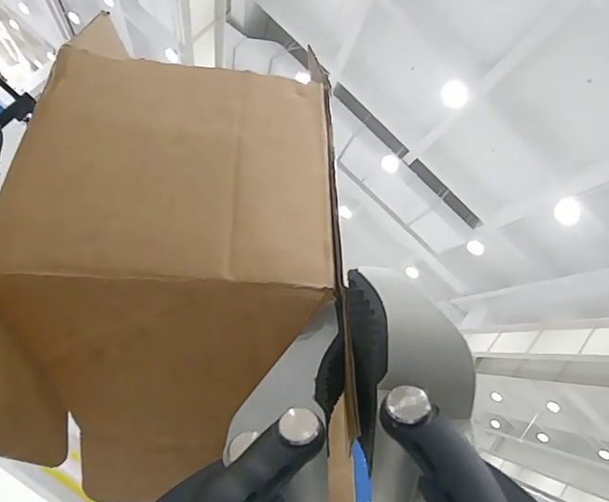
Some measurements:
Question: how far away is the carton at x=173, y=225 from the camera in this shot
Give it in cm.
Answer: Roughly 12.2 centimeters.

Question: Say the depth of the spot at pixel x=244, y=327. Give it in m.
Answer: About 0.121 meters.

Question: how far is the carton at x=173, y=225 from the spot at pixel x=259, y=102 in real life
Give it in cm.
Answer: Close to 5.6 centimeters.

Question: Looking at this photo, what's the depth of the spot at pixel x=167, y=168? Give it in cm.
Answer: 13.2 centimeters from the camera.

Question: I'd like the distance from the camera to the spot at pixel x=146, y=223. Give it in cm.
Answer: Roughly 12.1 centimeters from the viewpoint.

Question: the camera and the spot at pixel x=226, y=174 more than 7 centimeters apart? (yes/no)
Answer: yes

